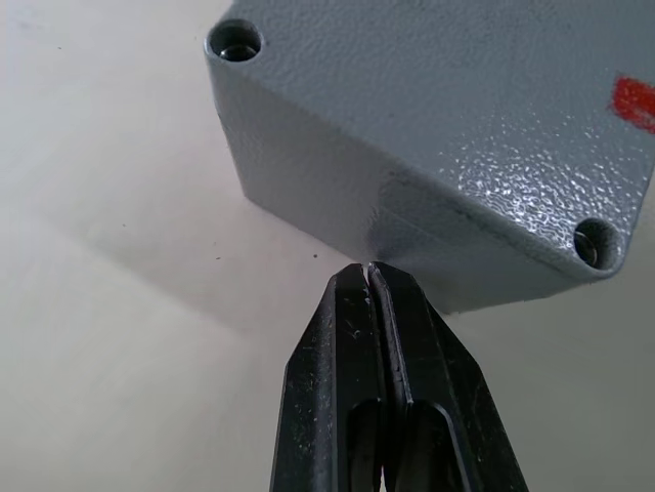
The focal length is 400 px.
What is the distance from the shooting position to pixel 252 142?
7.2 cm

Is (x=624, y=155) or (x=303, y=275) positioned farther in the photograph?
(x=303, y=275)

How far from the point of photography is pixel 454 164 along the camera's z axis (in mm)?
58

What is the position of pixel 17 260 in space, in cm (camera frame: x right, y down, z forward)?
(-7.8, 0.4, 10.0)

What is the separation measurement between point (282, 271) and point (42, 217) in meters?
0.064

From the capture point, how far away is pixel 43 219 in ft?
0.340

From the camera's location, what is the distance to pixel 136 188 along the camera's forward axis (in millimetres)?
110

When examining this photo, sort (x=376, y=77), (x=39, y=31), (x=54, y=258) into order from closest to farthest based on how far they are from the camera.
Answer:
(x=376, y=77)
(x=54, y=258)
(x=39, y=31)

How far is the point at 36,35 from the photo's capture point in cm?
12.5

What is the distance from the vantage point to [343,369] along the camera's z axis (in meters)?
0.061

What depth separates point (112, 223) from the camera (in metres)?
0.106

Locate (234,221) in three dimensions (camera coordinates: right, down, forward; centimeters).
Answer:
(-2.6, -0.6, 11.2)

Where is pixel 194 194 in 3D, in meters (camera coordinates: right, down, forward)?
(-0.037, -0.014, 0.112)

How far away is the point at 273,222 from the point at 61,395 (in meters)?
0.066

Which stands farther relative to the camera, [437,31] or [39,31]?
[39,31]

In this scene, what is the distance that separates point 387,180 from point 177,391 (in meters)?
0.073

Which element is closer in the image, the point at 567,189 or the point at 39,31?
the point at 567,189

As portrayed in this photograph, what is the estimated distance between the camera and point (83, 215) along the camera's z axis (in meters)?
0.106

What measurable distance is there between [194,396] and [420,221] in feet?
0.226

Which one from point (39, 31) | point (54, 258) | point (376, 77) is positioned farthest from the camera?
point (39, 31)

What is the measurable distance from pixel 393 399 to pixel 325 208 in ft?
0.121

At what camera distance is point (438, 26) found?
6.4 centimetres
